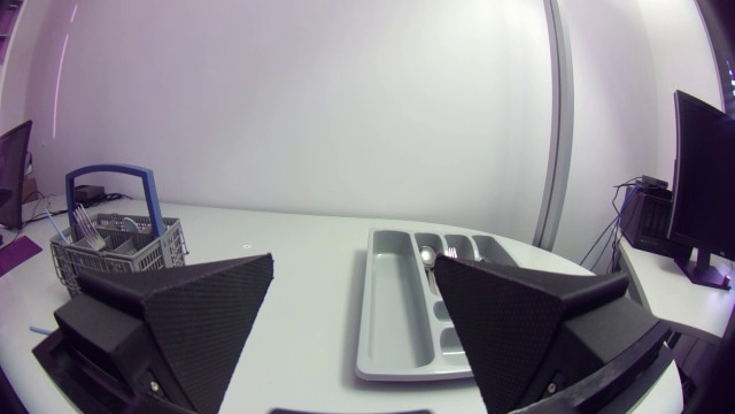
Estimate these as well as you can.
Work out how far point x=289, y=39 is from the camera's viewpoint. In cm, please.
68.8
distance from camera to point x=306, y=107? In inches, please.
29.3
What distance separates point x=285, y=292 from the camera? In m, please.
0.393
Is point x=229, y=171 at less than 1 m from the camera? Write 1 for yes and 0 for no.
1
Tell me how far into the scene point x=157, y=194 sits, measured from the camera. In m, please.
0.801
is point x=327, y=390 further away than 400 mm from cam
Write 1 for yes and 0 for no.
0
